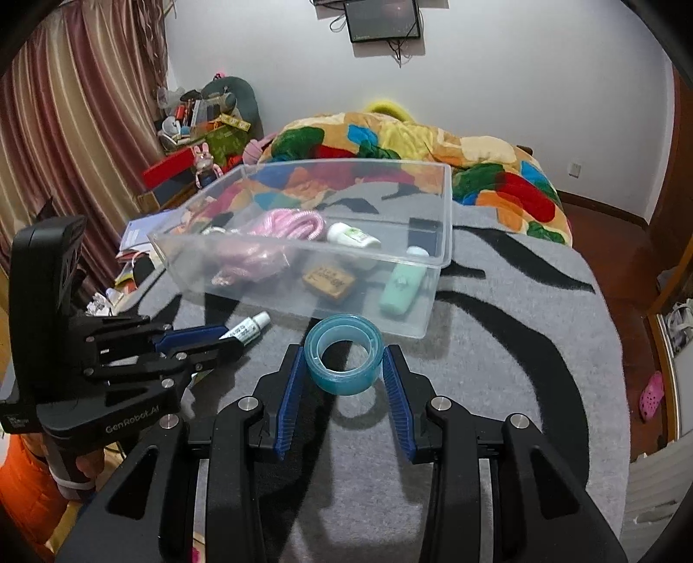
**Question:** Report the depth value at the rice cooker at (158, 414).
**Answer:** No rice cooker in view, so I can't say.

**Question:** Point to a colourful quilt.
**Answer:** (477, 173)

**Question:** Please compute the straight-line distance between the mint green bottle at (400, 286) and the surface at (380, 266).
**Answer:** 0.018 meters

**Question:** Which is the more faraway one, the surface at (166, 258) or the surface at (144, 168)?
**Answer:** The surface at (144, 168)

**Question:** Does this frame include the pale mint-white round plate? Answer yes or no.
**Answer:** No

